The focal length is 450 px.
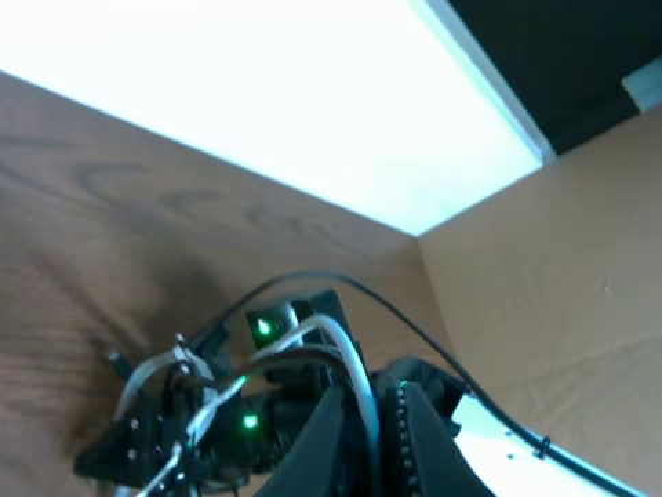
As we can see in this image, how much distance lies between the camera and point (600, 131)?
35.22 inches

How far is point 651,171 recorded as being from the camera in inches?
32.14

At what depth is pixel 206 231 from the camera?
2.025 feet

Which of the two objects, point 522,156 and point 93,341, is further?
point 522,156

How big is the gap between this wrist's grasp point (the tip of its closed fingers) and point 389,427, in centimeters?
1.3

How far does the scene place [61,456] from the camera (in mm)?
387

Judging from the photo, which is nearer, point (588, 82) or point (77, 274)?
point (77, 274)

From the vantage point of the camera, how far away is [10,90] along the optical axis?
0.500 meters

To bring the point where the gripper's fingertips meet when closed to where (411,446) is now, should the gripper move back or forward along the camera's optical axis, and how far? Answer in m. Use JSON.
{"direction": "back", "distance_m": 0.028}

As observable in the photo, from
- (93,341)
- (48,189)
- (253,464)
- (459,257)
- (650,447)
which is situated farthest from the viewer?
(459,257)

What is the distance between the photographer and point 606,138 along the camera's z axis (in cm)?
88.3

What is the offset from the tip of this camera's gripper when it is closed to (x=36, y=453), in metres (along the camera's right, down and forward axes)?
(-0.240, 0.128, 0.281)

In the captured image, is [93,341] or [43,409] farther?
[93,341]

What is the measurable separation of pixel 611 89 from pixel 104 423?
993 millimetres

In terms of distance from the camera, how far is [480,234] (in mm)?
1035

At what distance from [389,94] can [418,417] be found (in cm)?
67.6

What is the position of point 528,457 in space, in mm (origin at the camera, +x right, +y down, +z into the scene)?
(125, 133, 271)

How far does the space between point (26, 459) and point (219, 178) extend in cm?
41.7

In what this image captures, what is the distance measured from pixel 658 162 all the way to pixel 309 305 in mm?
845

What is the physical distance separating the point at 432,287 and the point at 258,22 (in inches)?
29.39

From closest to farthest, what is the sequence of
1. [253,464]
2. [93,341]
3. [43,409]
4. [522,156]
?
[253,464]
[43,409]
[93,341]
[522,156]

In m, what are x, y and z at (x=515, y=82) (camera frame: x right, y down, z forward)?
(0.318, -0.287, 0.743)

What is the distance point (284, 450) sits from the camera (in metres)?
0.337

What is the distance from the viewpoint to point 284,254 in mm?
719

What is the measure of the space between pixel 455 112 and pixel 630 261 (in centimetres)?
45.5

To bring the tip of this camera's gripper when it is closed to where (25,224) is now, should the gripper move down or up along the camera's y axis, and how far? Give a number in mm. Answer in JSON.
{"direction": "up", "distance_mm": 57}

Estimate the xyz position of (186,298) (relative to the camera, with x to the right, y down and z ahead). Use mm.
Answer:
(-168, 59, 546)
